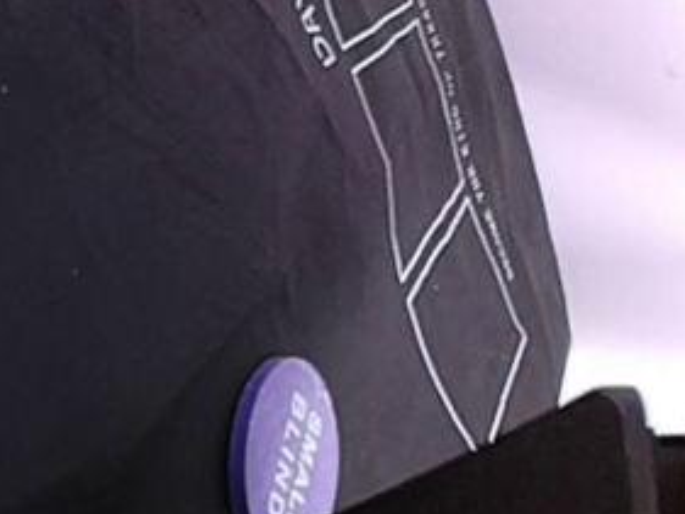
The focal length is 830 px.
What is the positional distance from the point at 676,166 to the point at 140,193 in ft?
1.39

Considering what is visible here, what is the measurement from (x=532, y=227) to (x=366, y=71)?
204 mm

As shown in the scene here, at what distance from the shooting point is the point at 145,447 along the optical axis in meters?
0.13

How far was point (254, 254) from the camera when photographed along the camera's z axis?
0.17 metres

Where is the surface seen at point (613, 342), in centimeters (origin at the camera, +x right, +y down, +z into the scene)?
(18.8, 5.5, 55.3)

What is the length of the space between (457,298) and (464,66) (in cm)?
12.4

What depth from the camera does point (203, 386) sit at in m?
0.15

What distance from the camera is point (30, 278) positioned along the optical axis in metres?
0.11

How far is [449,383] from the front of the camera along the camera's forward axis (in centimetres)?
28.8

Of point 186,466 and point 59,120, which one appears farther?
point 186,466

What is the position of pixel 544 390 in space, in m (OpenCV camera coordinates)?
(0.097, 0.061, 0.384)

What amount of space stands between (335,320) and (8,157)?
0.12 meters

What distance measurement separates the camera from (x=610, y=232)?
1.691 feet

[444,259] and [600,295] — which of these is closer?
[444,259]

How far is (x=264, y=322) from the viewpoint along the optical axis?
175 millimetres

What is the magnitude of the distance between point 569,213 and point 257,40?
14.46 inches

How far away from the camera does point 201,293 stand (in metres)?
0.15

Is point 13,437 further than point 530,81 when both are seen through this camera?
No

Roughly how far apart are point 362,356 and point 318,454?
0.04 meters

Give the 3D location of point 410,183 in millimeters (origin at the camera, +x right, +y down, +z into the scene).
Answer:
(23, -25, 284)

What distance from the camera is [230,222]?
0.17 meters

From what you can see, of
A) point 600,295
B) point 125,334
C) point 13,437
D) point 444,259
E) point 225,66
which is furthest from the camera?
point 600,295

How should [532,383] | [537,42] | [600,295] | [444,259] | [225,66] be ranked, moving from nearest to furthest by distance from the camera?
[225,66], [444,259], [532,383], [537,42], [600,295]
